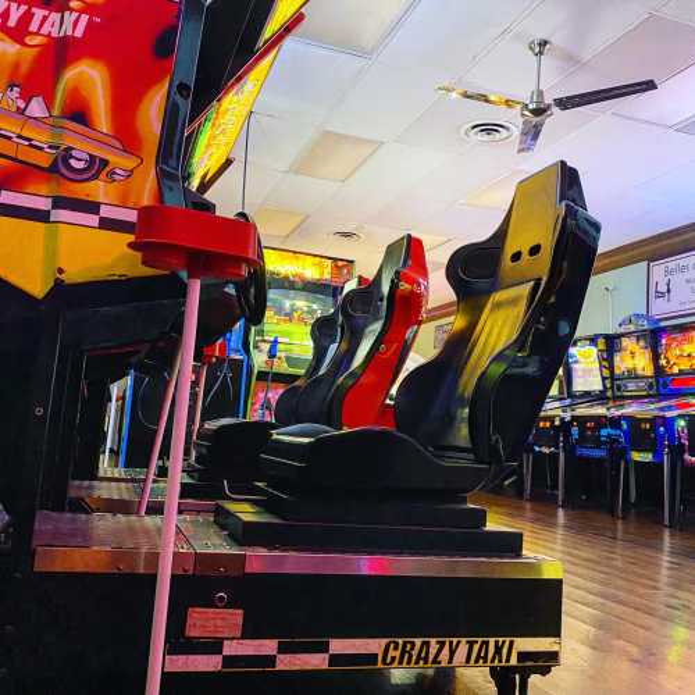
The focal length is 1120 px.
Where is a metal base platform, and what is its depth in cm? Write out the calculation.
Position in the image: (360, 535)
Edge pixels: (218, 524), (521, 546)
Size in the image = √((521 − 218)² + (546 − 524)²) = 304 px
Real size ≈ 66.4 cm
Distance from the camera = focal length × real size / size in the image = 1120 × 66.4 / 304 = 244.6 cm
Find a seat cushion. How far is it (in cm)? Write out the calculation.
Position in the image: (364, 462)
Edge pixels: (264, 451), (487, 473)
Size in the image = √((487 − 264)² + (473 − 451)²) = 224 px
Real size ≈ 49.5 cm
Distance from the camera = focal length × real size / size in the image = 1120 × 49.5 / 224 = 247.5 cm
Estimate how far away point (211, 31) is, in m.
2.413
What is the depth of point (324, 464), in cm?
244.8
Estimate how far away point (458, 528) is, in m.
2.532
